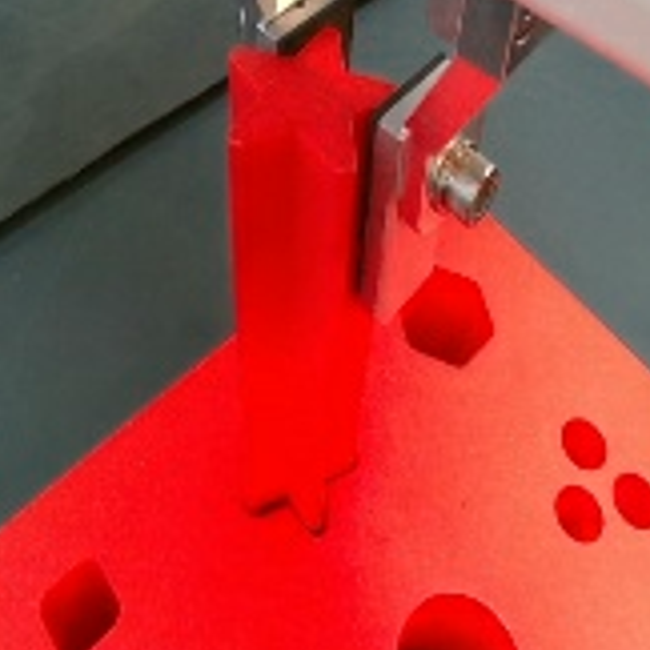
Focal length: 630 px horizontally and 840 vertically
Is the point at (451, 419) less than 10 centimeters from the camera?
no

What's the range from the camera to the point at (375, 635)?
Seen from the camera, the point at (375, 635) lies at a depth of 16.9 centimeters.

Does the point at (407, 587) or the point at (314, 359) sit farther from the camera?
Between the point at (407, 587) and the point at (314, 359), the one lying at greater depth is the point at (407, 587).

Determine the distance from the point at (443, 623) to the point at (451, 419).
The direct distance between the point at (443, 623) and the point at (451, 419) works out to 4.8 centimeters.

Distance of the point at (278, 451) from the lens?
The point at (278, 451) has a depth from the camera of 16.5 centimeters.

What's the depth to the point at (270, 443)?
Seen from the camera, the point at (270, 443) lies at a depth of 16.4 centimeters.

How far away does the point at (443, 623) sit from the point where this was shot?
Seen from the camera, the point at (443, 623) lies at a depth of 18.8 centimeters.

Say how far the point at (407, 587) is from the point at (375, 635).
The point at (407, 587) and the point at (375, 635) sit about 1.4 centimeters from each other.

